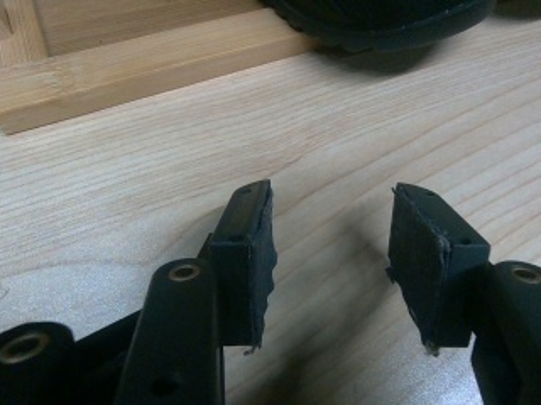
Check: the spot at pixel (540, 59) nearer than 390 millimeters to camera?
yes
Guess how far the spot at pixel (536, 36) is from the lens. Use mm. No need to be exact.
166 millimeters
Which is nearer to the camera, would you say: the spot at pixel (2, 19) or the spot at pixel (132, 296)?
the spot at pixel (132, 296)
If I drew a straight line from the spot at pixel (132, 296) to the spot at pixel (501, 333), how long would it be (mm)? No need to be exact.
89 millimeters
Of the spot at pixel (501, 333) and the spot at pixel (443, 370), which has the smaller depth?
the spot at pixel (501, 333)
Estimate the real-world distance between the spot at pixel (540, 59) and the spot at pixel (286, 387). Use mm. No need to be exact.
176 millimeters
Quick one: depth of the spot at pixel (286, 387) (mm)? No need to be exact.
93 millimeters
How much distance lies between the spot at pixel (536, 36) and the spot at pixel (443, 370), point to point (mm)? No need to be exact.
166 millimeters
